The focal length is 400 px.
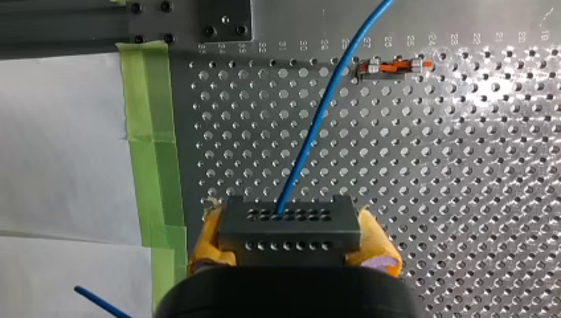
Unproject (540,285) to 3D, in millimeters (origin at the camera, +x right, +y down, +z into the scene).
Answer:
(272, 121, 420)

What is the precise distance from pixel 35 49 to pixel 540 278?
1.887 ft

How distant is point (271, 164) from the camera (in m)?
0.41

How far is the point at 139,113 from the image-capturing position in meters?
0.41

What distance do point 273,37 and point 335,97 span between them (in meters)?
0.08

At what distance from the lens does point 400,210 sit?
41.5cm

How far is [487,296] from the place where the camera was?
0.42m

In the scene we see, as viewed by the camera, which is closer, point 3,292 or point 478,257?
point 478,257

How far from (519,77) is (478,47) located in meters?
0.05

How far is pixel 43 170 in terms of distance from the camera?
0.44 m

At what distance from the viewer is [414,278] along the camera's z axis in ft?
1.40

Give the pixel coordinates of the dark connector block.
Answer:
(289,229)

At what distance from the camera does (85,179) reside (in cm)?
43.6

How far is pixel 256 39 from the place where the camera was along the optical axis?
0.39 meters

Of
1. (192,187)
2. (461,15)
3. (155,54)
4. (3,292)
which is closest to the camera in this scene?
(461,15)

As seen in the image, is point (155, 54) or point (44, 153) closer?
point (155, 54)

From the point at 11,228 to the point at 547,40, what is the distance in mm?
597

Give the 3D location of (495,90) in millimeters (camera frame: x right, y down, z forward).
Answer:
(202, -75, 378)

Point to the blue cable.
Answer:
(318, 125)
